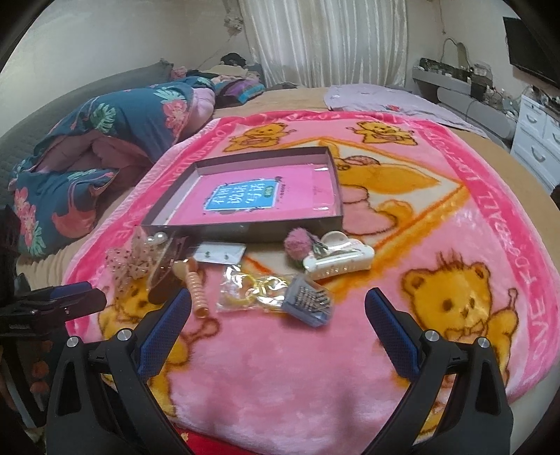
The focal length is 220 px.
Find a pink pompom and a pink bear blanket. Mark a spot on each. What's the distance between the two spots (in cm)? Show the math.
Pink pompom: pixel (298, 244), depth ≈ 22.9 cm
Pink bear blanket: pixel (265, 372), depth ≈ 15.9 cm
Difference in the image plane ≈ 11.5 cm
Depth difference = 22.9 - 15.9 = 7.0 cm
Straight-line distance = sqrt(difference in the image plane^2 + depth difference^2) = sqrt(11.5^2 + 7.0^2) = 13.5 cm
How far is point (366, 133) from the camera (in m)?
0.528
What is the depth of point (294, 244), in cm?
23.0
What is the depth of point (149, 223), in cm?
31.0
